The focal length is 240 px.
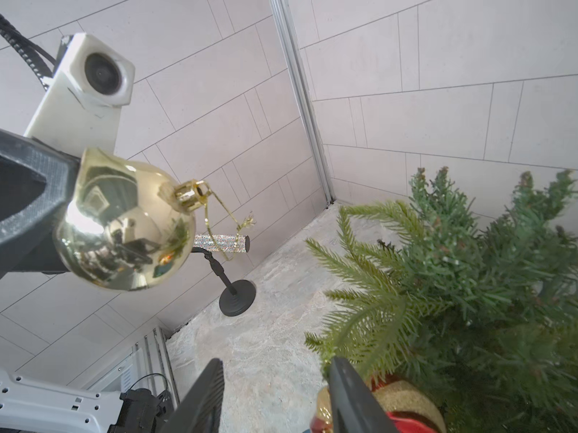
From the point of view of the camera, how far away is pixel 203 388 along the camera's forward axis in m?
0.07

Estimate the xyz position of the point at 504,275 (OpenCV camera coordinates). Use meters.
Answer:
(0.145, 0.037, 0.171)

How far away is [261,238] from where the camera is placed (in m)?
0.85

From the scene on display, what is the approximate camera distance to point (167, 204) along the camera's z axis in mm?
114

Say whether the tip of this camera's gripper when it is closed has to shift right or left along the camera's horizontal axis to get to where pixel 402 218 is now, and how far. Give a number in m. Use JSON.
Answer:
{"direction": "right", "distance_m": 0.099}

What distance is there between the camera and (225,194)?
746 millimetres

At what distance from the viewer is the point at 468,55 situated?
1.395 feet

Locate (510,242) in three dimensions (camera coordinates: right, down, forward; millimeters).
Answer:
(148, 17, 170)

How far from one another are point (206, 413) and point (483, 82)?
1.846 feet

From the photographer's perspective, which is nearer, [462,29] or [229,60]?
[462,29]

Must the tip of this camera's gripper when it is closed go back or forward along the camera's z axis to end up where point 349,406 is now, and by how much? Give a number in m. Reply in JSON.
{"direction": "back", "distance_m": 0.022}

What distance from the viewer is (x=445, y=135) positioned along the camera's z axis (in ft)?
1.71

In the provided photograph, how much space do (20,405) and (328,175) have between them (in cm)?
87.7

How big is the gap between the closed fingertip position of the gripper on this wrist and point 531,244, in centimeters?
18.0

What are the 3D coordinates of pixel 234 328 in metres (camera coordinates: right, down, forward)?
(-0.148, 0.283, 0.637)

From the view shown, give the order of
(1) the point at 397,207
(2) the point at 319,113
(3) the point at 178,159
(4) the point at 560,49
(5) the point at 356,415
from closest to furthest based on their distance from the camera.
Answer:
(5) the point at 356,415 < (1) the point at 397,207 < (4) the point at 560,49 < (3) the point at 178,159 < (2) the point at 319,113

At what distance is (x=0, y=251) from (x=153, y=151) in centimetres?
57.0

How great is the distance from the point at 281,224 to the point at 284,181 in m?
0.15

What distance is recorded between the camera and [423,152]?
57.4 cm

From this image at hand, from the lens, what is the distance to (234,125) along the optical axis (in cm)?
70.6

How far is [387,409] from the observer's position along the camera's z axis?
160 mm

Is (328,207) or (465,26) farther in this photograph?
(328,207)

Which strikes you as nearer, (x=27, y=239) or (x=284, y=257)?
(x=27, y=239)

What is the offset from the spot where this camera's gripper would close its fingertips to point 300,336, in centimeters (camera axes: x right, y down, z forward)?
(3.0, 20.8, 46.5)

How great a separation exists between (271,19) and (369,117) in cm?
36.5

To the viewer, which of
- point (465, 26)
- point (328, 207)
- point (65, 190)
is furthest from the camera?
point (328, 207)

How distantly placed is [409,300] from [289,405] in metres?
0.40
